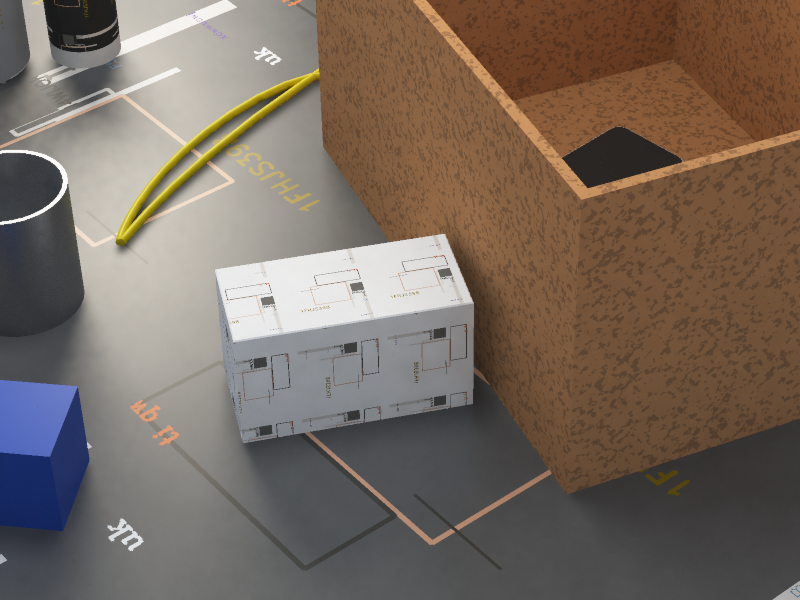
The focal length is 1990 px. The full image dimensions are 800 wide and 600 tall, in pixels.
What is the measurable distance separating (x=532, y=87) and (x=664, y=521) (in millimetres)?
454

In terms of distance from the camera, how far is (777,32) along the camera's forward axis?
1.399 metres

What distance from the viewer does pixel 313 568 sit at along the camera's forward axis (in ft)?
3.776

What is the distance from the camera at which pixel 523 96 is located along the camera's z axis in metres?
1.519

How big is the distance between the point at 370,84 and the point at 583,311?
0.987 ft

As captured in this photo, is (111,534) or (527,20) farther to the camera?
(527,20)

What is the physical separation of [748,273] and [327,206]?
38.0 cm

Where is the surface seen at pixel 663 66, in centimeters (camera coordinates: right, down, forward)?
(20.6, -18.2, 155.1)

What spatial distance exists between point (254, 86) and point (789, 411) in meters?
0.527

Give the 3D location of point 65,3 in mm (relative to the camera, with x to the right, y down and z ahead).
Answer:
(-258, -229, 1532)

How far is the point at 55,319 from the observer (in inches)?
51.95

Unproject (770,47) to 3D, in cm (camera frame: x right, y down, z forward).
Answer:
(26.4, -18.0, 141.3)

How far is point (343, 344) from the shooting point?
3.939ft

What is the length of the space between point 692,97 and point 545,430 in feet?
1.369

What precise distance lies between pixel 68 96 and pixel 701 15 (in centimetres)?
48.9

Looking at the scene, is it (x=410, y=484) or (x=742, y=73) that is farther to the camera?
(x=742, y=73)

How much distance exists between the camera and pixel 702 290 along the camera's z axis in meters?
1.135

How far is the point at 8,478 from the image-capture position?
3.790 ft

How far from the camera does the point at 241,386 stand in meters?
1.203

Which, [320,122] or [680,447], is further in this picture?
[320,122]

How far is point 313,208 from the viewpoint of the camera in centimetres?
142.1
